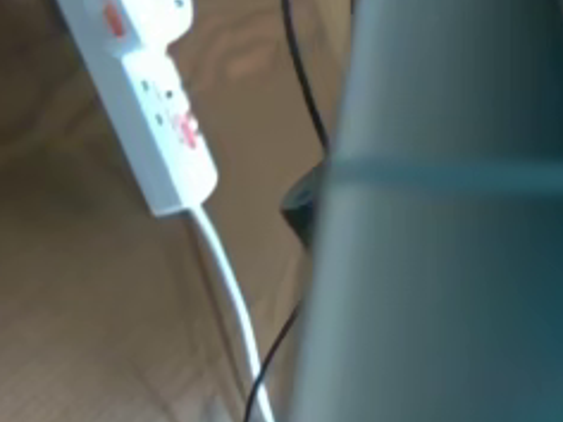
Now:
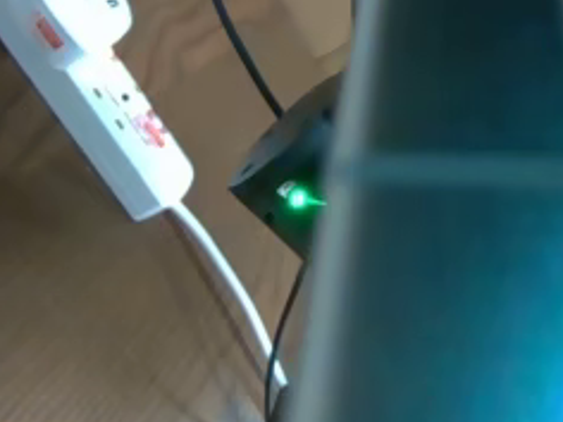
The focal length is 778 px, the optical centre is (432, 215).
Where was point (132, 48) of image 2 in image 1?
[183, 48]
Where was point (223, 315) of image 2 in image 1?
[217, 323]
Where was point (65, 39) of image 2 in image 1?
[128, 29]
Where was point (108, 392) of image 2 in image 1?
[98, 379]
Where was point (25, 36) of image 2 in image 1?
[89, 19]
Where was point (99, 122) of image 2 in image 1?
[140, 114]
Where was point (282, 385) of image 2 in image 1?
[261, 403]
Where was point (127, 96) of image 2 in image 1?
[171, 93]
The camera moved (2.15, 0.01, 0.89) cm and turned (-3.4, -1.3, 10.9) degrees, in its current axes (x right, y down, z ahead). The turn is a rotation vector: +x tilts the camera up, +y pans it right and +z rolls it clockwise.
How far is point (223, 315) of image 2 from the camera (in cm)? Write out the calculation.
Same point in image 1: (217, 323)
Lens distortion: small
Corrected for the turn = (217, 323) rotated by (3.4, 1.3, -10.9) degrees = (257, 312)
Shift in x = 257 − 223 = 34 px
Pixels from centre = 257 − 432 = -175 px
Depth = (focal length × move right − pixels from centre × move ahead) ÷ shift = (778 × 2.15 − (-175) × 0.89) ÷ 34 = (1672.7 − (-155.75)) ÷ 34 = 1828.45 ÷ 34 = 53.8 cm
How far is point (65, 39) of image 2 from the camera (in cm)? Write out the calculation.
Same point in image 1: (128, 29)
Lens distortion: small
Corrected for the turn = (128, 29) rotated by (3.4, 1.3, -10.9) degrees = (110, 42)
Shift in x = 110 − 65 = 45 px
Pixels from centre = 110 − 432 = -322 px
Depth = (focal length × move right − pixels from centre × move ahead) ÷ shift = (778 × 2.15 − (-322) × 0.89) ÷ 45 = (1672.7 − (-286.58)) ÷ 45 = 1959.28 ÷ 45 = 43.5 cm
